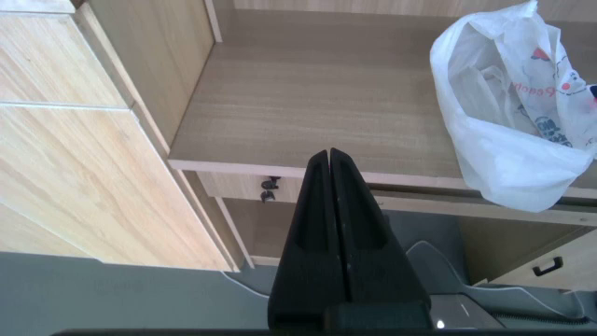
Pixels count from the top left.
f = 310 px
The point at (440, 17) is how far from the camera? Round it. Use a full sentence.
The distance from the camera to the point at (440, 17) is 75 centimetres.
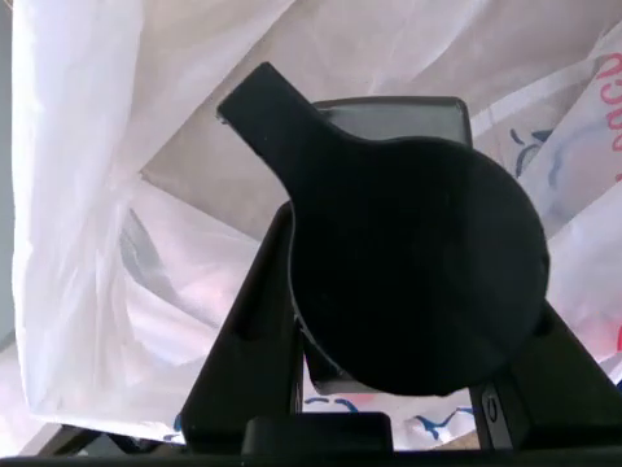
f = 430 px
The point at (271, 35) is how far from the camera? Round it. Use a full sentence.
The distance from the camera to the point at (271, 35) is 21 centimetres.
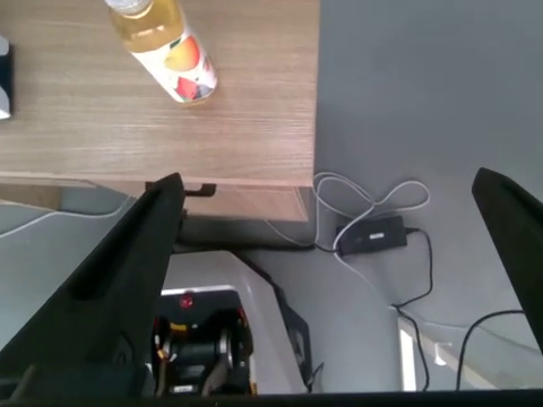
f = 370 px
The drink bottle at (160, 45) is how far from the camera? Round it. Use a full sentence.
The distance from the camera to the drink bottle at (160, 45) is 35 centimetres.
